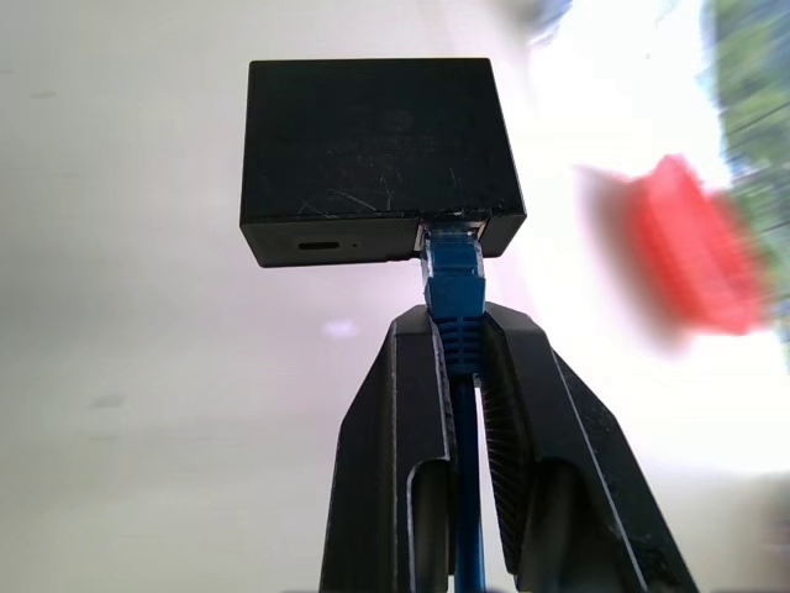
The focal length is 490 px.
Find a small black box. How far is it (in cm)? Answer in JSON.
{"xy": [375, 155], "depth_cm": 9.7}
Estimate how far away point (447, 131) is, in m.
0.102
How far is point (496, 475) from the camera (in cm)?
7.3
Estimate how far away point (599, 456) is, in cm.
6.1
